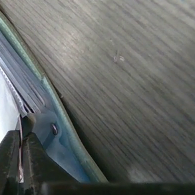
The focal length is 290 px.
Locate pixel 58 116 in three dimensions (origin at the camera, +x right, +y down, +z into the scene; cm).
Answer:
(-1.8, 0.9, 13.5)

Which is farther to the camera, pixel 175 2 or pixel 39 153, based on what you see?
pixel 39 153

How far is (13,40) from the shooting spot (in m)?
0.14

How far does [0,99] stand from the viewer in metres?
0.16

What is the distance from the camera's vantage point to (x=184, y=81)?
80 millimetres

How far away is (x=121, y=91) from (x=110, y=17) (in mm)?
25

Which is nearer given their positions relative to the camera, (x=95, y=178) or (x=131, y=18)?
(x=131, y=18)

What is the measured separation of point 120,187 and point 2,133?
0.15 m

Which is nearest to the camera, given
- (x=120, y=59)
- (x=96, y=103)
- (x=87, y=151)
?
(x=120, y=59)

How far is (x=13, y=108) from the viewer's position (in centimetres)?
14.8

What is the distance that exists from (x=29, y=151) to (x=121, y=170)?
0.04 meters

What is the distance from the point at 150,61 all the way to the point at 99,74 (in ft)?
0.08

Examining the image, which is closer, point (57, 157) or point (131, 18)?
point (131, 18)

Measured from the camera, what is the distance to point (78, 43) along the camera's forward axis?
0.353 feet

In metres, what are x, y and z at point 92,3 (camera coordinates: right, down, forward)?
(-0.002, -0.030, 0.094)

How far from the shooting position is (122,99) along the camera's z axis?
0.335ft

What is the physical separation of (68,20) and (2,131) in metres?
0.10

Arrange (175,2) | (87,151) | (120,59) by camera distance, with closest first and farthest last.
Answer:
(175,2) < (120,59) < (87,151)

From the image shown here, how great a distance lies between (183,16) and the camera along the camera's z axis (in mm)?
73

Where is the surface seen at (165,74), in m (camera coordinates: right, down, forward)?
(0.017, -0.006, 0.084)

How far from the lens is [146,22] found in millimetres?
81

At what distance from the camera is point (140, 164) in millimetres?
110
